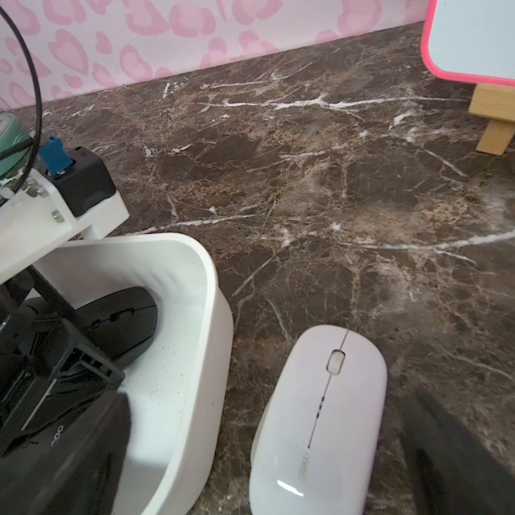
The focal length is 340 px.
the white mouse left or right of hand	right
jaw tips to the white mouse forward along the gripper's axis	2 inches
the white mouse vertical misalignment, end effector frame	3 inches down
